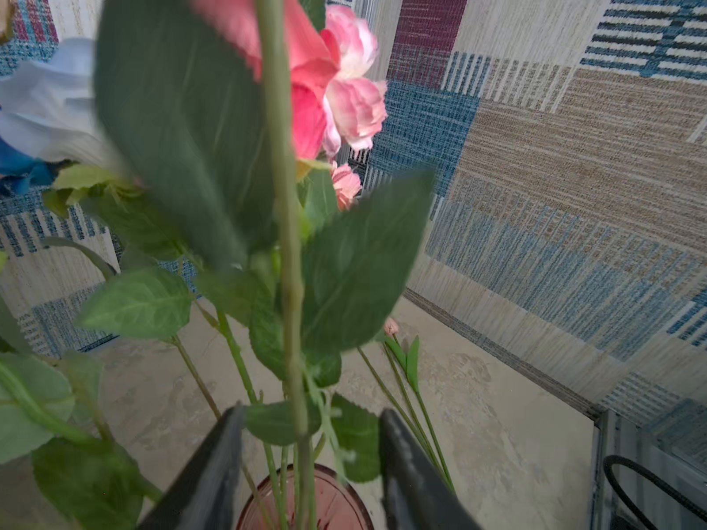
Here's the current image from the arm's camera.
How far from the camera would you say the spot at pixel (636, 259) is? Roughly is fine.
0.55 m
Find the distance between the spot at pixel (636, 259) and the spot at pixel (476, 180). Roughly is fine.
0.27 m
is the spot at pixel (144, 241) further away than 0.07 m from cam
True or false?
true
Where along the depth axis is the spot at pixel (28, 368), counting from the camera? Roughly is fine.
0.09 m
